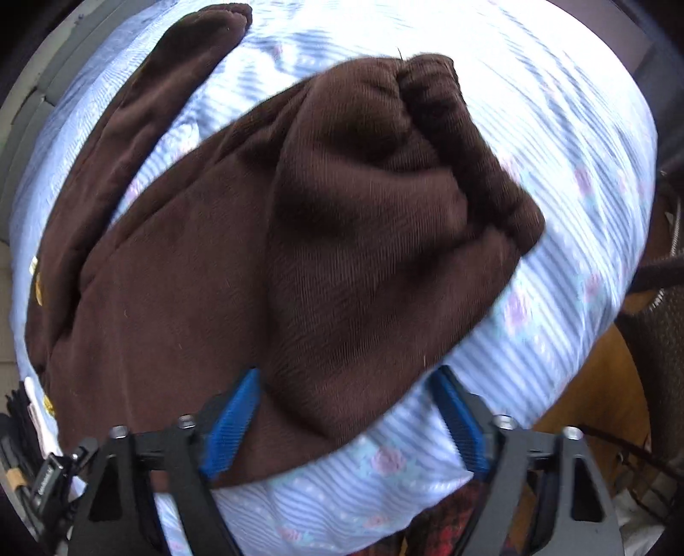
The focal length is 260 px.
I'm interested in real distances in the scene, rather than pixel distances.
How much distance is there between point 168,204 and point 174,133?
0.237 ft

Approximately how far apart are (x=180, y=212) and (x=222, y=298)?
5.1cm

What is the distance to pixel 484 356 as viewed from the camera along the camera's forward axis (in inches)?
3.63

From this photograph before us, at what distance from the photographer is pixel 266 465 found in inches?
3.45

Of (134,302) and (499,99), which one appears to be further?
(134,302)

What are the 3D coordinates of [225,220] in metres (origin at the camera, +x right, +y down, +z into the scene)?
(-0.052, -0.031, 0.102)

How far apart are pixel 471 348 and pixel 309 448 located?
2.86 inches

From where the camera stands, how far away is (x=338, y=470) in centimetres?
10.0

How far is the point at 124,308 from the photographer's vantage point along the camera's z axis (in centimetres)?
11.0

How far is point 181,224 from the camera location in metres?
0.11

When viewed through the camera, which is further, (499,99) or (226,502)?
(226,502)

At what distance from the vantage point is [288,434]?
0.09 m

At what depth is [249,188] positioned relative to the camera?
0.10 meters

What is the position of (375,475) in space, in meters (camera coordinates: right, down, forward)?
(0.014, 0.085, 0.099)

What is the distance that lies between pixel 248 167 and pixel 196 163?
0.03 m

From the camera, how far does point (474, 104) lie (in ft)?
0.29
